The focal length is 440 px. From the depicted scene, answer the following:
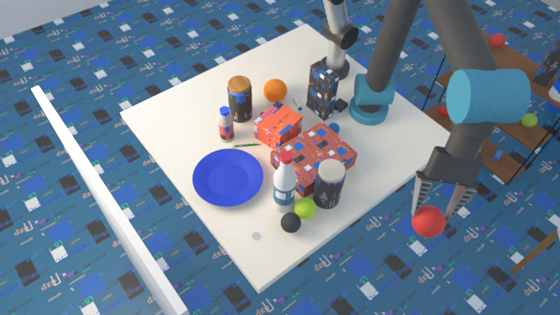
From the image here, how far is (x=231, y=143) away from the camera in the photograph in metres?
1.400

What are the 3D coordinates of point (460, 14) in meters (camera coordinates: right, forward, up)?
(0.352, 0.854, 0.278)

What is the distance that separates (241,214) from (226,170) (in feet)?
0.515

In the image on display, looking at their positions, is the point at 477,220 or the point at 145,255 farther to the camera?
the point at 477,220

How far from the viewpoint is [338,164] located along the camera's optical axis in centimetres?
117.7

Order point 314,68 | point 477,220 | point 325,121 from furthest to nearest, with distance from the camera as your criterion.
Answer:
1. point 477,220
2. point 325,121
3. point 314,68

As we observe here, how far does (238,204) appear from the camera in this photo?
1.240 meters

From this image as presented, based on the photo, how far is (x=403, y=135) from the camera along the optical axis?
1441 millimetres

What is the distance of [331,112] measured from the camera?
4.788ft

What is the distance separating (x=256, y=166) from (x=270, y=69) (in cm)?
45.5

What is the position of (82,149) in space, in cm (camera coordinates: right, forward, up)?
(-112.9, 251.8, 4.8)

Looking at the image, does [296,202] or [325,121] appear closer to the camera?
[296,202]

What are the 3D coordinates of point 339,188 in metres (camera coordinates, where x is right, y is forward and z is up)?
(0.159, 1.183, -0.083)

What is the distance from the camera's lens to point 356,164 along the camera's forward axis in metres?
1.364

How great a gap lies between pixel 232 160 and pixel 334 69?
519mm

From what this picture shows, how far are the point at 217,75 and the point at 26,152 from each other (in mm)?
1532

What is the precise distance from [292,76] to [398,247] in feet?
3.639

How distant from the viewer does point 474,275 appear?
2.129 meters

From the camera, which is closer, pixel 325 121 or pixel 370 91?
pixel 370 91

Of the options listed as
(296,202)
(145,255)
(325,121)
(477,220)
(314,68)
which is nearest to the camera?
(145,255)

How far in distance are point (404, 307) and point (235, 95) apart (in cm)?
131.7

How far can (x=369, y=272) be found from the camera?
2120 mm

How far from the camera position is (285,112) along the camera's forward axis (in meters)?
1.383
